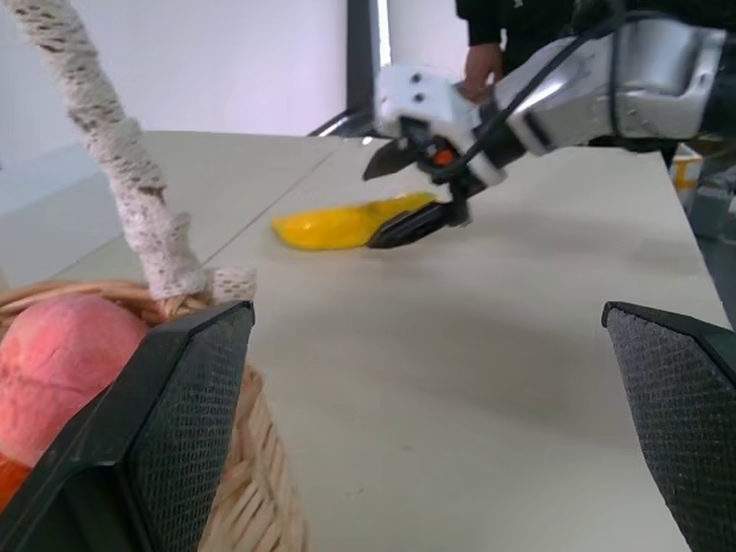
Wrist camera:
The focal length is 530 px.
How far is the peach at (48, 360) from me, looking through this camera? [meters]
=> 0.174 m
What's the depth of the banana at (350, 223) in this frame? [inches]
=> 17.8 in
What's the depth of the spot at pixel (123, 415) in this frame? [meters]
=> 0.063 m
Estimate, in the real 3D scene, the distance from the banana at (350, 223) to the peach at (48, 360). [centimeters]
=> 30.1 cm
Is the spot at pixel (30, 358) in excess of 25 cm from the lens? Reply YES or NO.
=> NO
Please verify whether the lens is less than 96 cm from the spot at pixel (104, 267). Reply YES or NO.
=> YES
